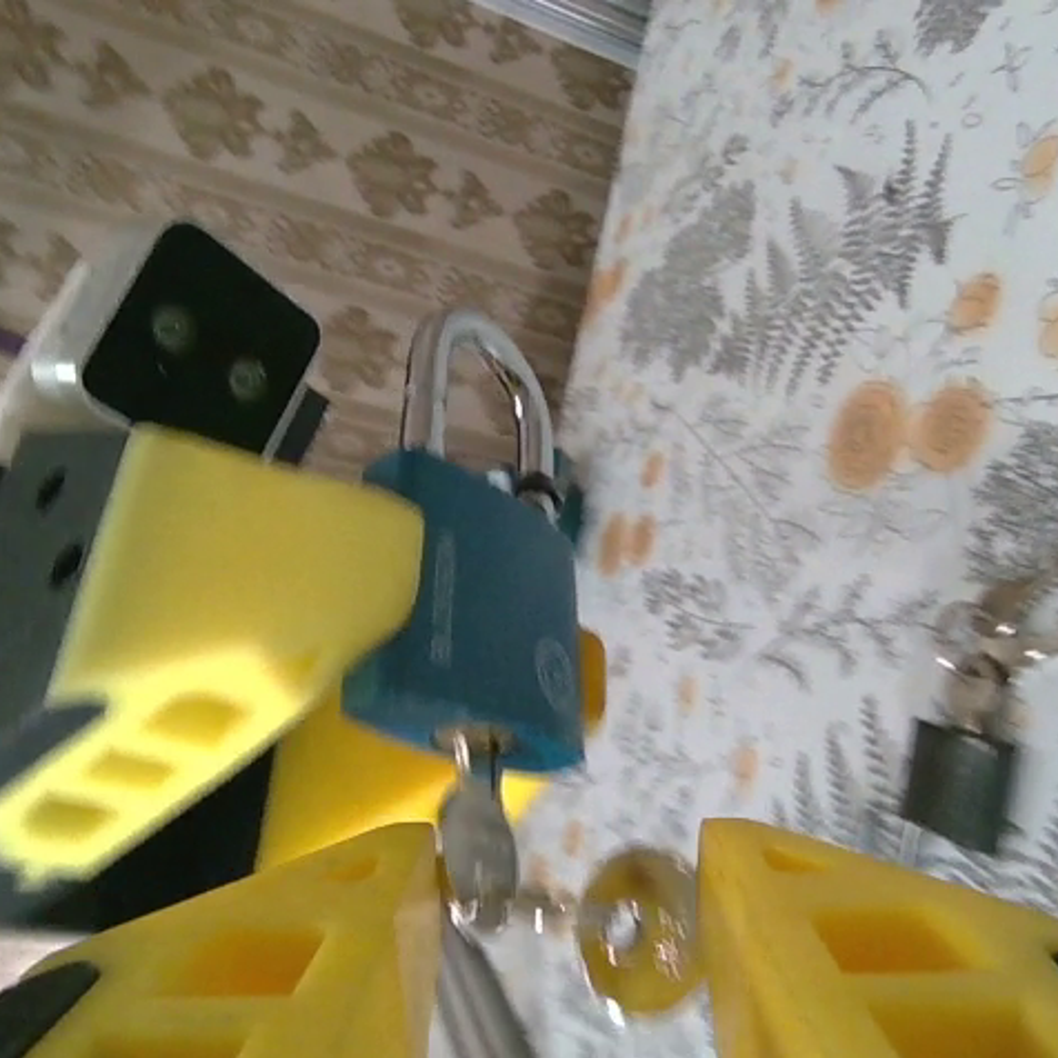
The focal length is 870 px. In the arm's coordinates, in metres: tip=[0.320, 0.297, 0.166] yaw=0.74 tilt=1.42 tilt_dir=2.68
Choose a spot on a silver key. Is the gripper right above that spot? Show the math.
Silver key: at (478, 841)
Going straight down, the gripper lands at: (570, 863)
Error right in the image: about -0.007 m
Error up in the image: about 0.003 m
Image right, in the arm's axes = (cos(yaw), sin(yaw)) = (cos(0.74), sin(0.74)) = (0.738, 0.674)
Image up, in the arm's axes = (-sin(yaw), cos(yaw)) = (-0.674, 0.738)
Move = error right * image right + error up * image up = -0.007 * (0.738, 0.674) + 0.003 * (-0.674, 0.738) = (-0.007, -0.003) m
New position = tip + move = (0.320, 0.297) + (-0.007, -0.003) = (0.313, 0.294) m
Length of the move = sqrt((-0.007)^2 + (-0.003)^2) = 0.008 m
Lined up (within 0.02 m)? 0.008 < 0.02, so yes
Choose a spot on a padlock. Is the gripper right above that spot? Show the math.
Padlock: at (474, 614)
Going straight down, the gripper lands at: (570, 863)
Error right in the image: about 0.003 m
Error up in the image: about 0.027 m
Image right, in the arm's axes = (cos(yaw), sin(yaw)) = (cos(0.74), sin(0.74)) = (0.738, 0.674)
Image up, in the arm's axes = (-sin(yaw), cos(yaw)) = (-0.674, 0.738)
Move = error right * image right + error up * image up = 0.003 * (0.738, 0.674) + 0.027 * (-0.674, 0.738) = (-0.016, 0.022) m
New position = tip + move = (0.320, 0.297) + (-0.016, 0.022) = (0.304, 0.319) m
Length of the move = sqrt((-0.016)^2 + 0.022^2) = 0.027 m
Lined up (within 0.02 m)? 0.027 >= 0.02, so no
